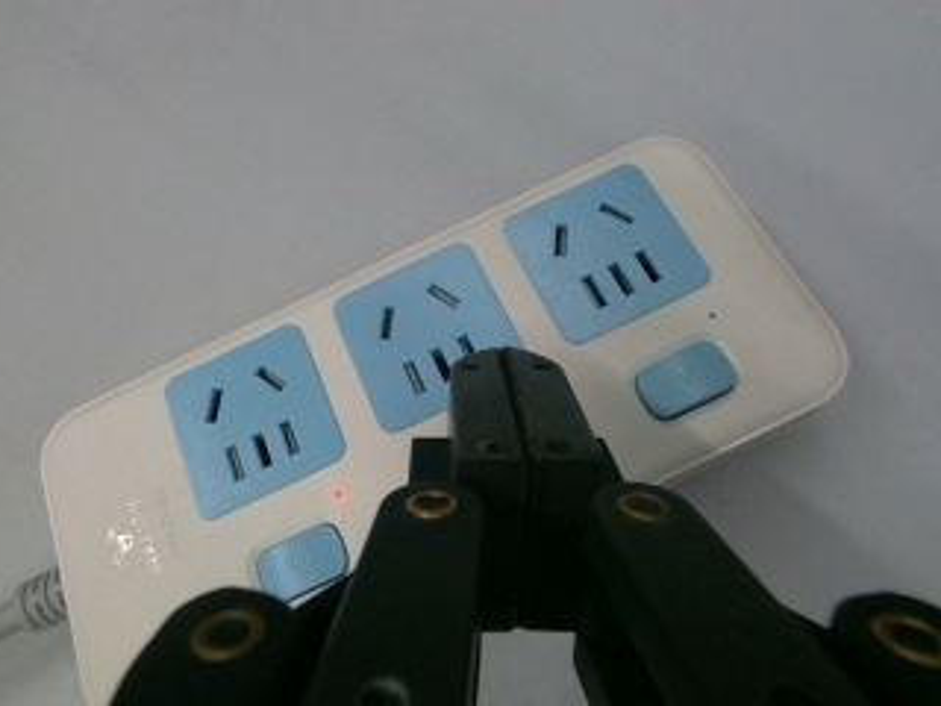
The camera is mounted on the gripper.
Q: Please estimate the real-world length of the small rounded blue switch located at (x=689, y=378), taking its longest visible dimension. No need to be exact. Don't use digits.
A: Nineteen millimetres
Q: I'd like to know the width of the small rounded blue switch located at (x=689, y=378). No need to be exact. Don't use digits.
A: Eleven millimetres
